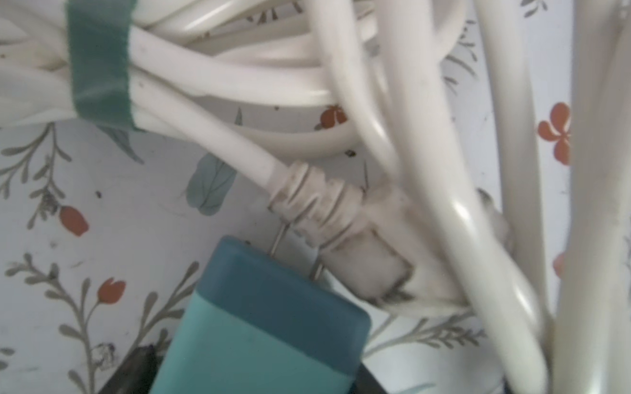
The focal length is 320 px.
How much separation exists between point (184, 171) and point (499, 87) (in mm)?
79

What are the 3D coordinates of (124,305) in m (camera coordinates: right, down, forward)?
(-0.055, 0.029, 0.084)

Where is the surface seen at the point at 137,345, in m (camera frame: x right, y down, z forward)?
(-0.051, 0.040, 0.085)

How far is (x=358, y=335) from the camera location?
0.079 meters

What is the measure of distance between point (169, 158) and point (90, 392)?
67 millimetres

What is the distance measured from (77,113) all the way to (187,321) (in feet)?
0.165

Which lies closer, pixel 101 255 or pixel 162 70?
pixel 162 70

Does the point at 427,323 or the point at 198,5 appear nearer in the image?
the point at 198,5

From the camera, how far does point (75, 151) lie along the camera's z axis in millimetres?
80

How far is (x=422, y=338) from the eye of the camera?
98mm

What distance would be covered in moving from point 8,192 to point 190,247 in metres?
0.055

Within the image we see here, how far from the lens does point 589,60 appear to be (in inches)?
2.97

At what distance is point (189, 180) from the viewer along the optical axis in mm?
86

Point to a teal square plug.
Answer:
(260,334)

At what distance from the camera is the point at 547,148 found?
109 millimetres

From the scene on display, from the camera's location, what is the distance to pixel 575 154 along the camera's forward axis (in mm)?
76

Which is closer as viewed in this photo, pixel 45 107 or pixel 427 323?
pixel 45 107

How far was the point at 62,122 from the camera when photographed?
79 mm
